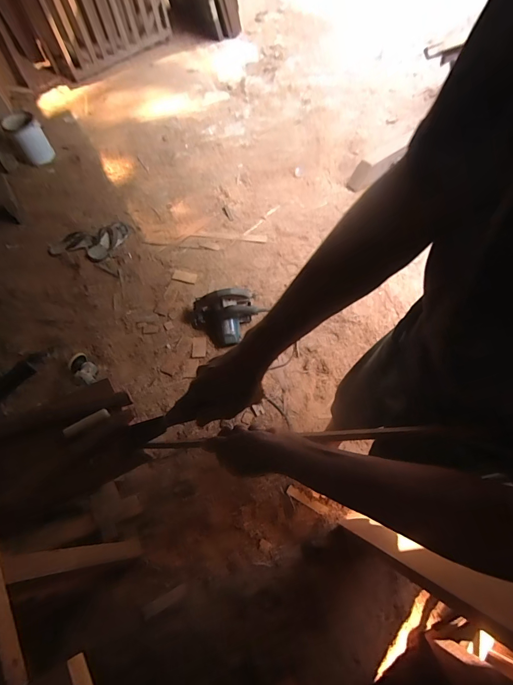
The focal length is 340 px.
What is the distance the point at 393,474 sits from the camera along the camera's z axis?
1.068 ft

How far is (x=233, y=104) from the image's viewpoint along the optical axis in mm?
2084

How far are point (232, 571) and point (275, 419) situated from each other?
0.512m

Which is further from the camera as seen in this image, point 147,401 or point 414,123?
point 414,123

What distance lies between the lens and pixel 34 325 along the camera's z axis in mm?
1420

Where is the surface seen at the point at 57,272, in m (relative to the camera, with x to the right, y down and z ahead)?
(-0.841, -0.270, 1.551)

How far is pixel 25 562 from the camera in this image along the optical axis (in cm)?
54.7

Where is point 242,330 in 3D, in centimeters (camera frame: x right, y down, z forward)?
(-5.0, -2.7, 143.8)

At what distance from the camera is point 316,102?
2065 mm

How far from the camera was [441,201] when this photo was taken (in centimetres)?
31.3

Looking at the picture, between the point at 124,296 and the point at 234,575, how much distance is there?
1159mm

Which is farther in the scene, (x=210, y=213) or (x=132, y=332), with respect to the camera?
(x=210, y=213)

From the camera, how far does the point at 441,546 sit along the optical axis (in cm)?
27.0

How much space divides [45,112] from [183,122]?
76.3 centimetres

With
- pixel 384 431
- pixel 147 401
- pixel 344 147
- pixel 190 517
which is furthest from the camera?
pixel 344 147

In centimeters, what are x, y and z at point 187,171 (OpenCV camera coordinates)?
(-33.9, -84.0, 192.3)

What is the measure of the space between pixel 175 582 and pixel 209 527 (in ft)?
0.546

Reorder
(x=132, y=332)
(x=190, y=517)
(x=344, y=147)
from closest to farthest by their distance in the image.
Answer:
(x=190, y=517), (x=132, y=332), (x=344, y=147)

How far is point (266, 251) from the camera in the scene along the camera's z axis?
1657 millimetres

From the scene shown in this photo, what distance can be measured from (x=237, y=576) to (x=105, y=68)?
2662 mm

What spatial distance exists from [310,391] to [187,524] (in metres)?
0.644

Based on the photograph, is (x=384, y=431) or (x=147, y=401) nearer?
(x=384, y=431)

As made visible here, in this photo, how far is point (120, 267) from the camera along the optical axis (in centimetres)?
159.8
